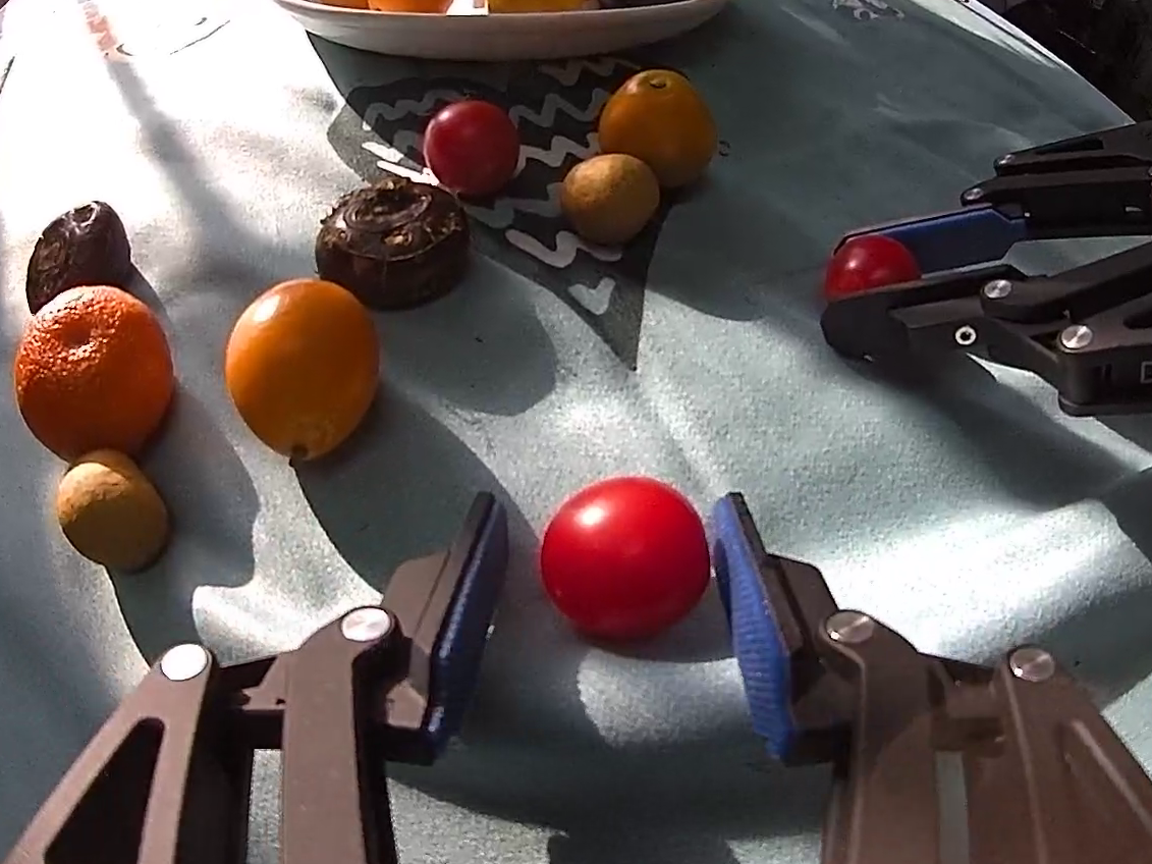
### Toward the dark round fruit at column 396, row 246: does the pale blue cloth at column 611, row 853 go closer to the camera or farther from the camera?
farther

### Direction in the image for moving the bright red fruit at column 622, row 549 to the pale blue cloth at column 611, row 853? Answer up or down.
down

### Which way across the photo must the dark round fruit at column 396, row 246 be dragged so that it reaches the pale blue cloth at column 611, row 853? Answer right or left.
right

